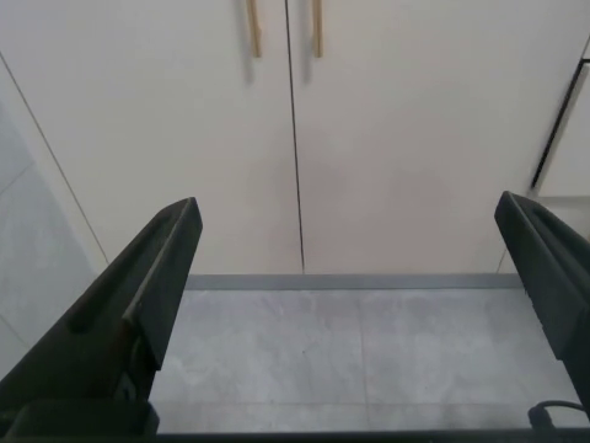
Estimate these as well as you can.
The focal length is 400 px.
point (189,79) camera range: 588 millimetres
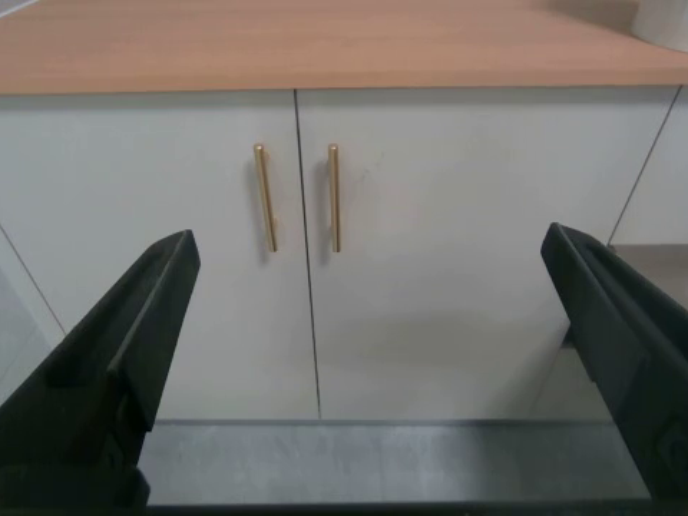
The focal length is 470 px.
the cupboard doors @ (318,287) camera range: 684 millimetres
